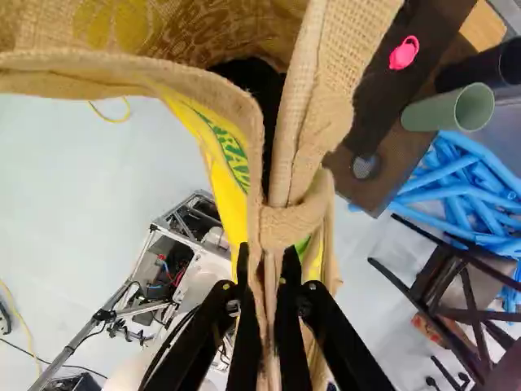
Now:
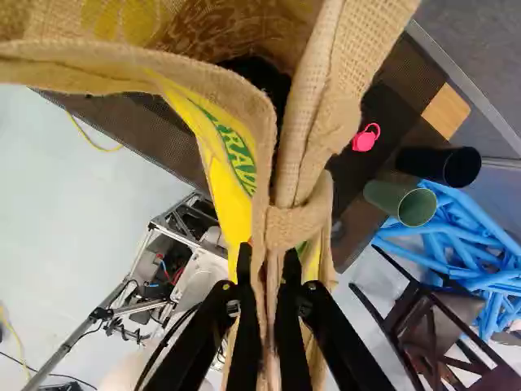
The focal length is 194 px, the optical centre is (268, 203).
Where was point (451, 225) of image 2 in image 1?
[474, 187]
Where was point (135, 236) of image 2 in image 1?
[144, 213]
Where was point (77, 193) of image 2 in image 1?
[83, 168]
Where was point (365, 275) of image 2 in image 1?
[385, 249]
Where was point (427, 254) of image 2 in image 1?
[450, 221]
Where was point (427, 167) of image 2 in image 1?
[478, 70]
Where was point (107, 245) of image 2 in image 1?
[115, 224]
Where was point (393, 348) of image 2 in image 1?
[423, 314]
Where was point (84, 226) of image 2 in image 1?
[91, 204]
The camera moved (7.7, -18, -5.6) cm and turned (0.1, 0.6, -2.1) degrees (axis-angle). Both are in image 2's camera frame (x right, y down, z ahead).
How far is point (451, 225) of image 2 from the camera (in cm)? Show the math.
In image 1: (474, 187)
Lens distortion: too large to triangulate
Estimated depth ≈ 115.4 cm
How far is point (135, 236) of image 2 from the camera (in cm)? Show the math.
In image 1: (144, 213)
Lens distortion: small
Without the rotation = (144, 213) rotated by (-0.1, -0.6, 2.1) degrees = (141, 209)
Parallax in y = 209 − 236 = -27 px
Pixels from centre = 209 − 203 = 6 px
Depth = (focal length × move down − pixels from centre × move ahead) / parallax = (194 × (-18) − 6 × (-5.6)) / (-27) = (-3492 − (-33.6)) / (-27) = -3458.4 / (-27) = 128.1 cm
